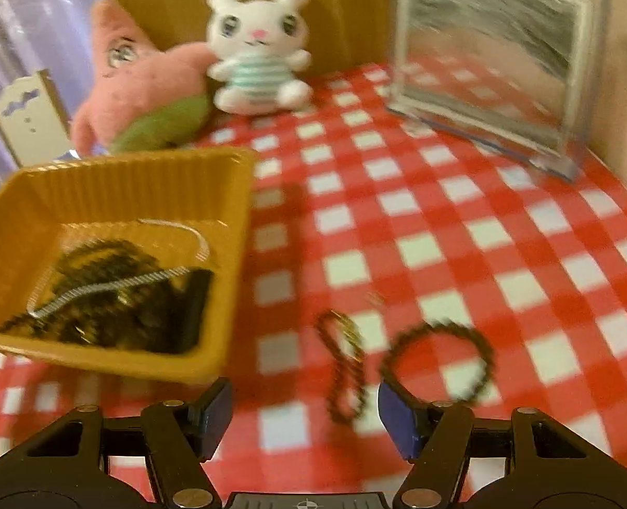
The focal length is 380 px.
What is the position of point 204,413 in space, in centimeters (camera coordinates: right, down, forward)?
(-2.8, 4.0, 9.0)

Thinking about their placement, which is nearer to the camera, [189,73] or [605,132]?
[605,132]

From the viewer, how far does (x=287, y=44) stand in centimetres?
42.5

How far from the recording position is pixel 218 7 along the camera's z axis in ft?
1.39

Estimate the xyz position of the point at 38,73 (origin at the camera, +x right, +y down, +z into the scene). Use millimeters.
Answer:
(-1003, -704, 1063)

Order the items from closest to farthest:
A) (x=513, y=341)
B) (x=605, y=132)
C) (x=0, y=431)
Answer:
1. (x=513, y=341)
2. (x=0, y=431)
3. (x=605, y=132)

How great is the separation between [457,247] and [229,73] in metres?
0.34

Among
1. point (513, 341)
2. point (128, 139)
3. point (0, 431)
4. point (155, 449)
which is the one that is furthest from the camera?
point (128, 139)

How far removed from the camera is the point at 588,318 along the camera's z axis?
196 mm

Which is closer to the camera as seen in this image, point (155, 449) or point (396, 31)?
point (155, 449)

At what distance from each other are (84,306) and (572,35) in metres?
0.40

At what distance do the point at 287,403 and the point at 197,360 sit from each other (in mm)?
62

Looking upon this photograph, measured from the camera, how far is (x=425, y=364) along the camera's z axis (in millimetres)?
209

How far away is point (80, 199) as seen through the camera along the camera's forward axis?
0.33m

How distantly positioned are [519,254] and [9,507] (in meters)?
0.28

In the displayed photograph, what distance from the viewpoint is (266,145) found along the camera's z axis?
0.43 meters

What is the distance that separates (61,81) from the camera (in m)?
1.16

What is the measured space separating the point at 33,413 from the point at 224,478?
0.20 m

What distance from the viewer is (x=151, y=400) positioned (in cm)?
23.6

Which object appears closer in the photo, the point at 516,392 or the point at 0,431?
the point at 516,392

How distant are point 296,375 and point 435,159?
0.23m

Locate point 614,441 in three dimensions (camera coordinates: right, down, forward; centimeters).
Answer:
(16.1, 9.3, 14.2)

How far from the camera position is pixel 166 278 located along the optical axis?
268mm
